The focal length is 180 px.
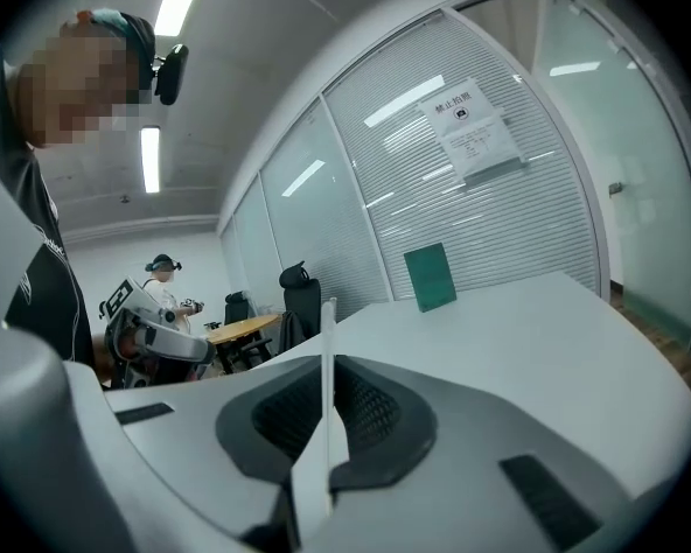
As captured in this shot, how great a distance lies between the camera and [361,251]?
1147mm

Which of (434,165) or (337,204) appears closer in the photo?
(434,165)

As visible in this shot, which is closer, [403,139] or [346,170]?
[403,139]

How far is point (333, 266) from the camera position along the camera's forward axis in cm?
133.6

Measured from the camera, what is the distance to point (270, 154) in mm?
1559

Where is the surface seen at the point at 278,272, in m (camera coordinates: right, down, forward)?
(-0.741, -0.043, 1.862)

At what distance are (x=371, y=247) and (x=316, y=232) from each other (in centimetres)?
51.1

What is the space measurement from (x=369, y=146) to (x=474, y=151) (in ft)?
1.971

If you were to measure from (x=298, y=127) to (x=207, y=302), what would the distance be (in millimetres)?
3512

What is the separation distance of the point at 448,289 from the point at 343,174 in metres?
0.963

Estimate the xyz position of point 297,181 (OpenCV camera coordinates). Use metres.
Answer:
(-0.421, -0.841, 1.399)

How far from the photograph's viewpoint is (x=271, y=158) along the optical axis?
1.583 meters

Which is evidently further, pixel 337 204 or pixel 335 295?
pixel 335 295

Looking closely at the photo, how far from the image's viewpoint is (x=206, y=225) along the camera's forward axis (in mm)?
3156

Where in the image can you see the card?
(327, 373)

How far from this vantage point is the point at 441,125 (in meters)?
0.656

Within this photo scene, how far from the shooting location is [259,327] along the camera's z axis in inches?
58.91

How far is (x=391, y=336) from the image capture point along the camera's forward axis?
0.601m
